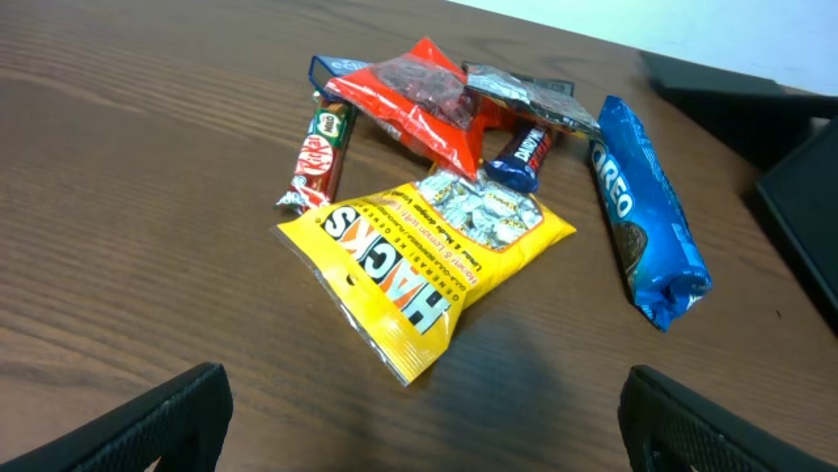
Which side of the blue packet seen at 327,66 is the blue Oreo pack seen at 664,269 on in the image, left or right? Right.
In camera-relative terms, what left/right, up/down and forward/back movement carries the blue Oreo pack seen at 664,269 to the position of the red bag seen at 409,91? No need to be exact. Left: 6 in, up: 5 in and forward: 2 in.
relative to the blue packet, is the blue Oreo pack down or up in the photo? Down.
